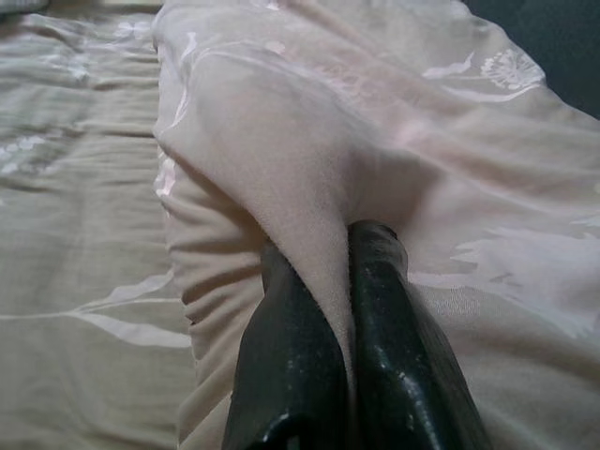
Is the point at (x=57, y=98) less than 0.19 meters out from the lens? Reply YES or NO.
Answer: NO
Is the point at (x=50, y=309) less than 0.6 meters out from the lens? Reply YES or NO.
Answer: YES
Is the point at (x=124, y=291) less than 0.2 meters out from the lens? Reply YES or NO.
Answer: NO
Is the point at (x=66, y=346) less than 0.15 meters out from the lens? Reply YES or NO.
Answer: NO
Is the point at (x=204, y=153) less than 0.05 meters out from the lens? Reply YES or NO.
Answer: NO
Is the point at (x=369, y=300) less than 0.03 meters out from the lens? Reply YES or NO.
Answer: NO
